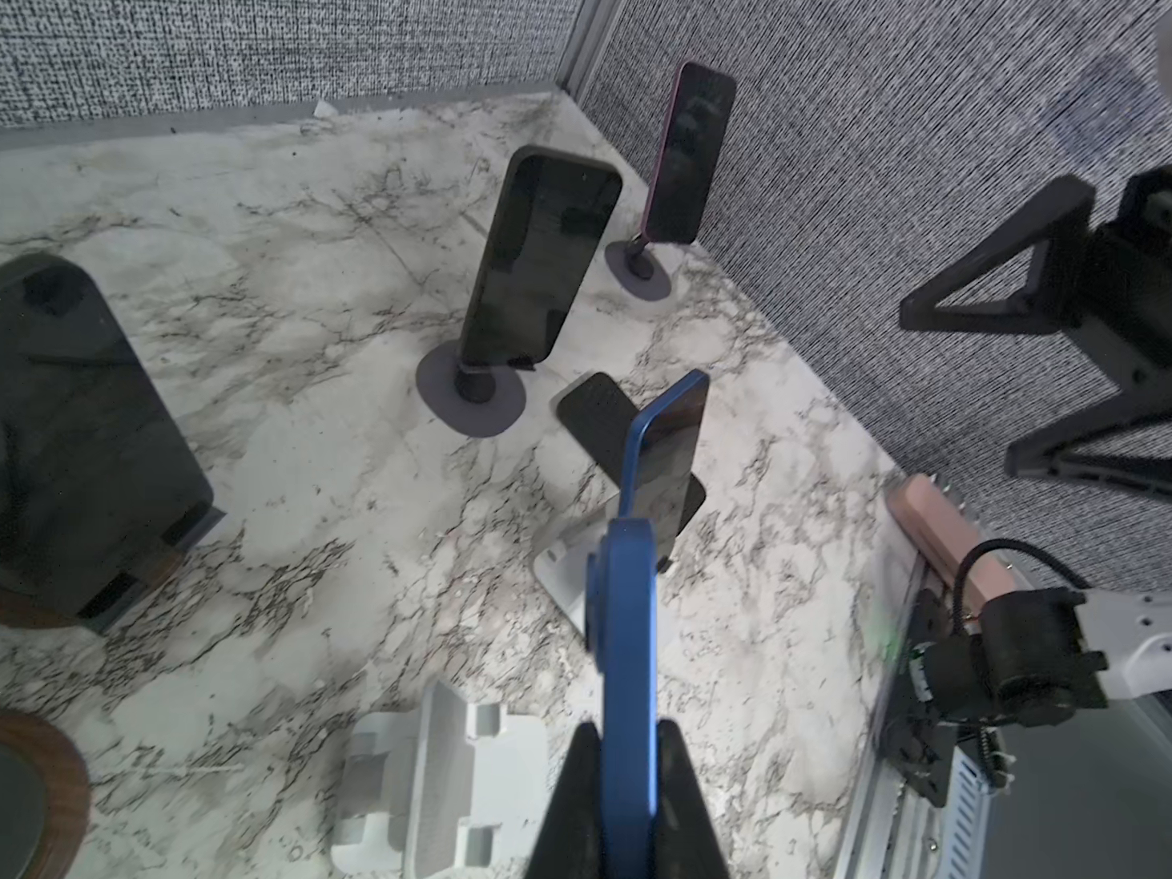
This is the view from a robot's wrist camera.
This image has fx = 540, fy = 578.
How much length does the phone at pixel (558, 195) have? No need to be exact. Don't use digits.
one hundred forty-two millimetres
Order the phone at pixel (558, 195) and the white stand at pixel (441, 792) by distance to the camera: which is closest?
the white stand
